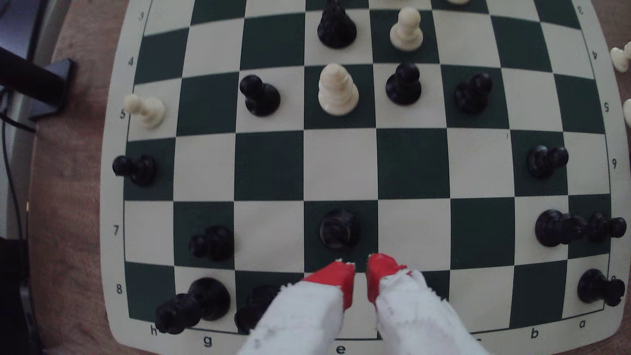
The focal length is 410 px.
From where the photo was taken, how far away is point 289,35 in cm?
21.6

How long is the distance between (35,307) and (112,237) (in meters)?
0.12

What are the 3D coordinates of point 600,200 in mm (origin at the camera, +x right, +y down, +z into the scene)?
(162, 9, 191)

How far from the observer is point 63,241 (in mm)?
217

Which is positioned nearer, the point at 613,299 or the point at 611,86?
the point at 613,299

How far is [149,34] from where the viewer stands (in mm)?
224

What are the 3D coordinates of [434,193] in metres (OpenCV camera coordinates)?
(0.052, 0.004, 0.200)

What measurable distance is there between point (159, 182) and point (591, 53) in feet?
0.93

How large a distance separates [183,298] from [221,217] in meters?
0.05

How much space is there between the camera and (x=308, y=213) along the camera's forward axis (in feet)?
0.67

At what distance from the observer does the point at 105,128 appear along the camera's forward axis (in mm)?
220

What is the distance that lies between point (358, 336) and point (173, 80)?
0.18 meters

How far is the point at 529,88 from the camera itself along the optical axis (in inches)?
7.90

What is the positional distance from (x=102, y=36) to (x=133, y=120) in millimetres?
83

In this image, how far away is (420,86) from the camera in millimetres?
198

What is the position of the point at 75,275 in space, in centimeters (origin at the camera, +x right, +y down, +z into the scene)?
(-17.4, 6.1, 21.5)

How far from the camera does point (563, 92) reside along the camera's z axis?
0.20 metres

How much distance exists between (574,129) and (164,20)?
26.5cm

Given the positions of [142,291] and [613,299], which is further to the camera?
[142,291]

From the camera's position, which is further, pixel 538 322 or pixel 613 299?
pixel 538 322

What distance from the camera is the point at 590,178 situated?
0.633 feet
